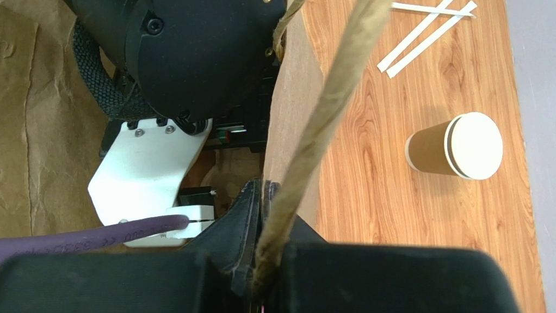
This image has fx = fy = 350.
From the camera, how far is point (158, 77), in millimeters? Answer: I'd say 103 millimeters.
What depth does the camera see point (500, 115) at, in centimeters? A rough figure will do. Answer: Looks like 64 centimeters.
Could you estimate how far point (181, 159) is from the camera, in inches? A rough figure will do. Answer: About 7 inches.
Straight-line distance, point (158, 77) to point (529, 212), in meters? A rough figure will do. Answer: Looks like 0.75 meters.
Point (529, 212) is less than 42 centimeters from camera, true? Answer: no
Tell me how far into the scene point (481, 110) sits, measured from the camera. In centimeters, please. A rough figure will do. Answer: I'd say 63 centimeters.
